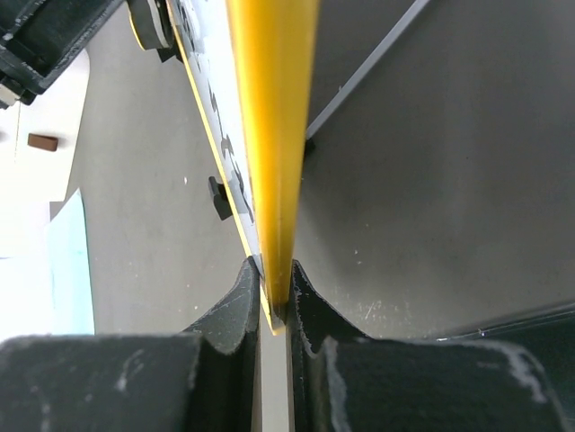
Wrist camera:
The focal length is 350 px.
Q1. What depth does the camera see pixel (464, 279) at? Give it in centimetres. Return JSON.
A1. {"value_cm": 13.9}

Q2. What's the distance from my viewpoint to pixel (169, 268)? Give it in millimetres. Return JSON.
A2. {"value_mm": 326}

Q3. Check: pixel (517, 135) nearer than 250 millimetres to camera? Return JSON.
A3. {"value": true}

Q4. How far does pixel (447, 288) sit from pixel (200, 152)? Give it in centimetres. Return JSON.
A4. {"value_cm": 21.1}

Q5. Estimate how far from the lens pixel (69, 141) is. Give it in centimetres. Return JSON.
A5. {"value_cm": 55.9}

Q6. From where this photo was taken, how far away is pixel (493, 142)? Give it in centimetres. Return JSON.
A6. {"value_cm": 13.1}

